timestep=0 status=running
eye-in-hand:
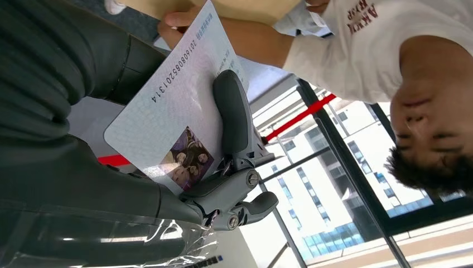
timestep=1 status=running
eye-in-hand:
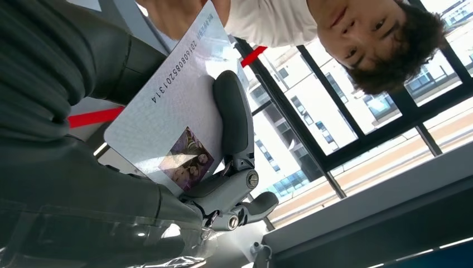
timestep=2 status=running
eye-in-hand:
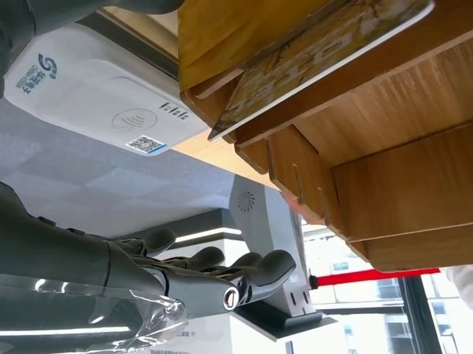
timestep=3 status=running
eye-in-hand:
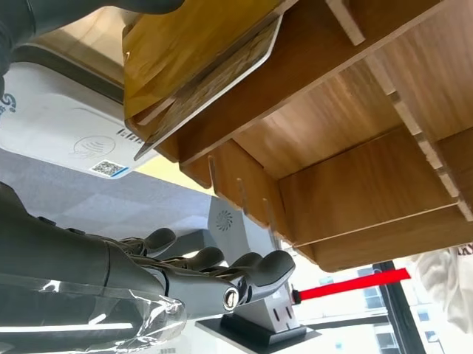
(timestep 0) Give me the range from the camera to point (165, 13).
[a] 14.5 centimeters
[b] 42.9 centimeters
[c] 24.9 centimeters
[b]

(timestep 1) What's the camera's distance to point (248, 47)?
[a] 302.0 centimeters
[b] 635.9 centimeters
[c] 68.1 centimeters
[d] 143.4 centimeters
[a]

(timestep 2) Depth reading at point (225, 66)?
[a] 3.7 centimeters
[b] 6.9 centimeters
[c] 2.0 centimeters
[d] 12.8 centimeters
[d]

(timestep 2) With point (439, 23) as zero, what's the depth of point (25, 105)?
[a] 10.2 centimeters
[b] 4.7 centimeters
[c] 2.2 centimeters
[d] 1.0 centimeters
[a]

